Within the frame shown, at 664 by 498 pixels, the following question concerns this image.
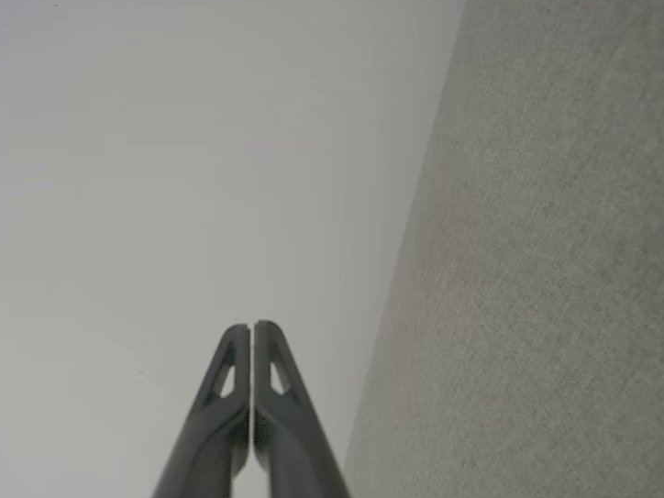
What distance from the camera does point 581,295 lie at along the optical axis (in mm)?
203

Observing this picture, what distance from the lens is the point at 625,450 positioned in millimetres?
179

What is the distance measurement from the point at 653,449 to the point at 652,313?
0.151ft

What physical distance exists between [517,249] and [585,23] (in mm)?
103

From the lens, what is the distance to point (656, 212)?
0.172m

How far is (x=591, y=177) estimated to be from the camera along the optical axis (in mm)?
202

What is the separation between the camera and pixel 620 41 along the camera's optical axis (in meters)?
0.192

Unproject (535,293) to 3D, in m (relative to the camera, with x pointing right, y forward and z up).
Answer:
(0.093, 0.231, -0.021)

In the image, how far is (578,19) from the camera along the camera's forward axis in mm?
215

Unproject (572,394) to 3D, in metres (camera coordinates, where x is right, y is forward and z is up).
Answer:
(0.097, 0.204, -0.060)

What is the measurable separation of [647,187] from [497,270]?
0.093m

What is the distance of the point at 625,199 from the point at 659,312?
0.042m

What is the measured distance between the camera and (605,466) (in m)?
0.187

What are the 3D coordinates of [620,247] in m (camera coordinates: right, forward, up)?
(0.104, 0.185, 0.000)

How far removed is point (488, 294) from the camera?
0.880 ft

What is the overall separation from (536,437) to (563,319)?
58 mm

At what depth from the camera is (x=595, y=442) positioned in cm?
19.2
